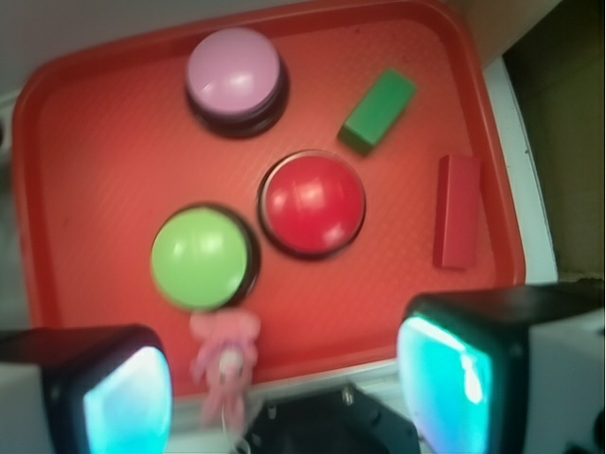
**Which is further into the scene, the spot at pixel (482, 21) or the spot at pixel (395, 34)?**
the spot at pixel (395, 34)

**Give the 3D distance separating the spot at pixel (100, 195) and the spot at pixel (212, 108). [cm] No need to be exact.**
12 cm

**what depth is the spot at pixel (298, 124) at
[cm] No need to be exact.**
27 cm

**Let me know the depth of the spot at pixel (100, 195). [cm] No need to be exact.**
26 cm

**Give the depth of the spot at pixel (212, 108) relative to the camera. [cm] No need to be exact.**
24 cm

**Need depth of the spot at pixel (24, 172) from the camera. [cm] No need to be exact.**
25 cm

